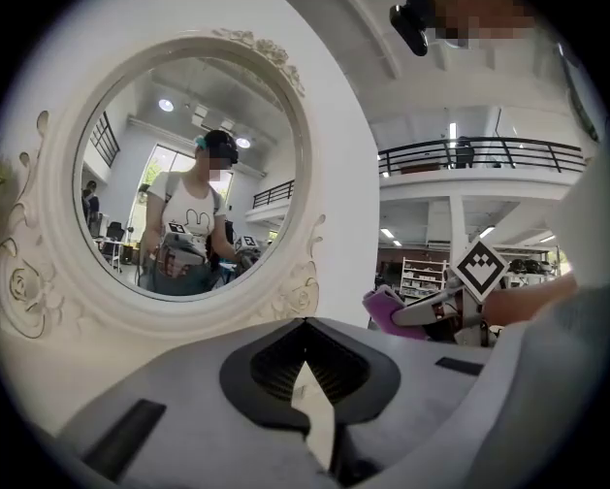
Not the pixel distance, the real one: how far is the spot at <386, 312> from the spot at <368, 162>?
Straight line: 88.8 centimeters.
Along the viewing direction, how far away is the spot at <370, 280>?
Roughly 86.5 centimeters from the viewpoint.
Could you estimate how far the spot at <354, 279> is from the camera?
The camera is 62.2 centimeters from the spot at <354, 279>.
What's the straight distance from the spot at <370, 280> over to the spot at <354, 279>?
Around 32.1 centimeters.
